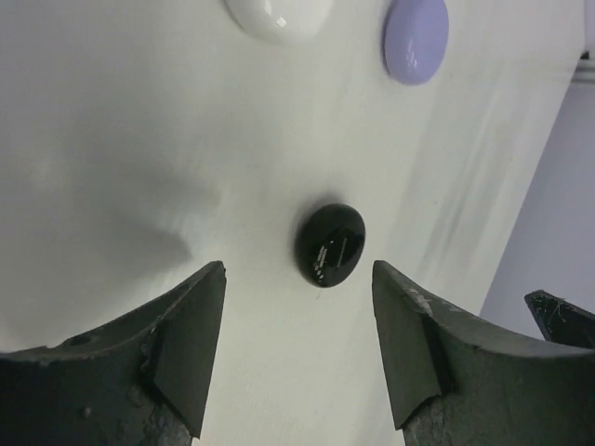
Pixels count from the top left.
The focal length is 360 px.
Question: How far is the lilac puck @ <416, 39> from me, looking through this camera? Tell me briefly.
Answer: The depth of the lilac puck @ <416, 39> is 7.4in.

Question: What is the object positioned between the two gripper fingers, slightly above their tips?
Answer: A glossy black rounded object

Question: What's the camera's distance to the glossy black round charging case @ <330, 244>? Answer in a sentence.
Answer: From the viewpoint of this photo, the glossy black round charging case @ <330, 244> is 7.6in away.

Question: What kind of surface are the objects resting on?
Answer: The objects are resting on a smooth, pale, flat surface that resembles a tabletop.

Question: Where along the depth axis is the white rounded puck @ <278, 17>, counting from the camera? Tell me briefly.
Answer: The scene depth at the white rounded puck @ <278, 17> is 5.0in.

Question: Say the depth of pixel <173, 412>. Tell me briefly.
Answer: The distance from the camera to pixel <173, 412> is 3.4in.

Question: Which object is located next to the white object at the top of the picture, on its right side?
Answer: A rounded lilac object is to the right of the white object.

